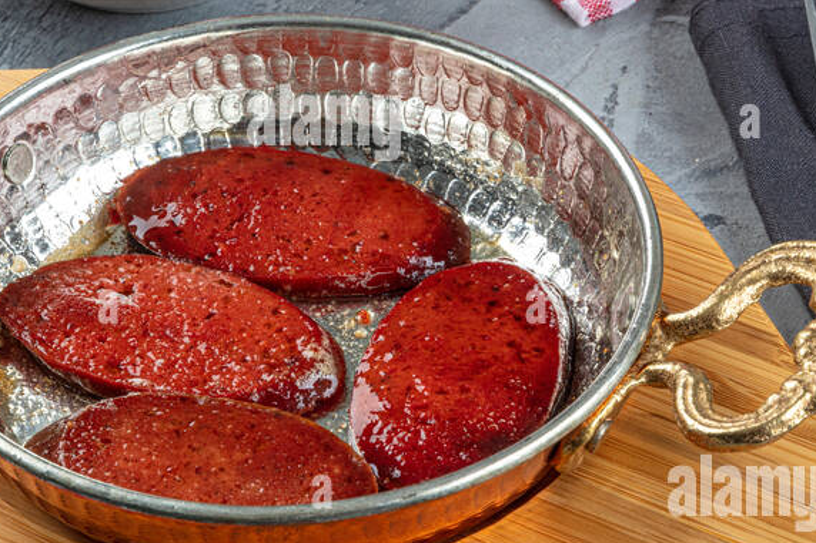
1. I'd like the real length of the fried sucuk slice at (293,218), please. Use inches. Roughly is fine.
3
